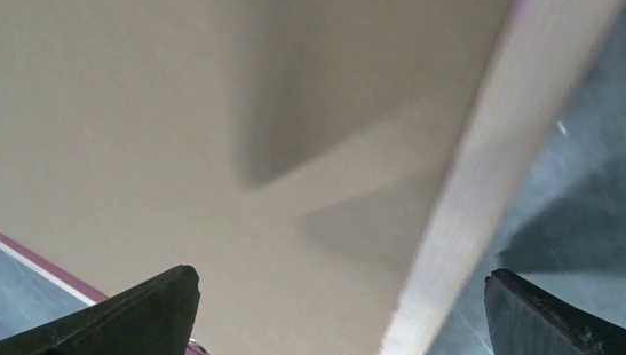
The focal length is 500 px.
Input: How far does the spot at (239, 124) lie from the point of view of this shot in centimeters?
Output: 16.6
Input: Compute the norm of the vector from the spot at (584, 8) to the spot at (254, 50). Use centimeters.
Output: 8.5
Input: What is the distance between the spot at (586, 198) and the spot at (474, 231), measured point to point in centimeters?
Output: 3.1
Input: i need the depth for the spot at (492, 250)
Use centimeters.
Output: 14.6
